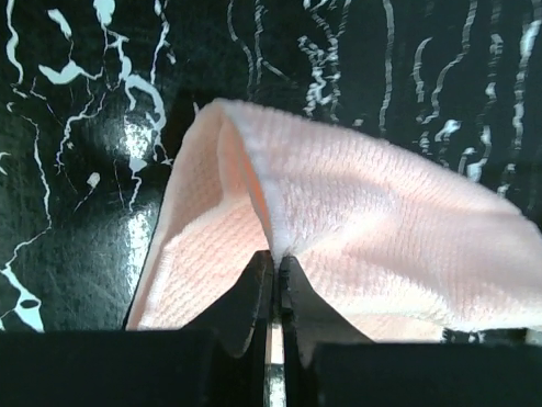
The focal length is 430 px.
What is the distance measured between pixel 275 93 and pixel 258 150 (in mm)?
73

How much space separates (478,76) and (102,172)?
0.261 m

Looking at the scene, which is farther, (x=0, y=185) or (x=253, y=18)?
(x=253, y=18)

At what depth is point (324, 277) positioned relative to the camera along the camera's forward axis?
16.5 centimetres

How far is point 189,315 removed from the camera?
22.3cm

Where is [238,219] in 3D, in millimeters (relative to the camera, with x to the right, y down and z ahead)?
(-15, 8, 201)

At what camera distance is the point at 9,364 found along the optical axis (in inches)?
1.31

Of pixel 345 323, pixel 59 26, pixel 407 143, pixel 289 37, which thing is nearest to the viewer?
pixel 345 323

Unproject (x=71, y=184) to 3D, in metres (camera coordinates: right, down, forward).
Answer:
(-0.091, -0.009, 0.198)

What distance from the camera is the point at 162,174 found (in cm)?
21.6

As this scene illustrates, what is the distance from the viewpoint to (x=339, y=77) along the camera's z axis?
25.1 cm

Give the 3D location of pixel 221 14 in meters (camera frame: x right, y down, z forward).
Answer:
(-0.024, -0.093, 0.211)

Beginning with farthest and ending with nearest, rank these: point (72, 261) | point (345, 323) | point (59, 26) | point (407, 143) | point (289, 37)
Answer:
point (407, 143) → point (289, 37) → point (72, 261) → point (59, 26) → point (345, 323)

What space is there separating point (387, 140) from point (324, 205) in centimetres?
13.0

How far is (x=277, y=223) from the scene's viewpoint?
0.493 ft

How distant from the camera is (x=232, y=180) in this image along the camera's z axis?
0.640 feet

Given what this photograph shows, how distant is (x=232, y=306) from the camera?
0.095m

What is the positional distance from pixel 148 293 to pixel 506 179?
0.293m

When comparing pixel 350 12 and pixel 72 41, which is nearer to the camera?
pixel 72 41

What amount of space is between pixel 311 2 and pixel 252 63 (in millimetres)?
48

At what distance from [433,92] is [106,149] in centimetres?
21.1

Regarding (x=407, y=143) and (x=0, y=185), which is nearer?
(x=0, y=185)

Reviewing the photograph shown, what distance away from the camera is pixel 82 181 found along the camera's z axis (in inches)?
7.88
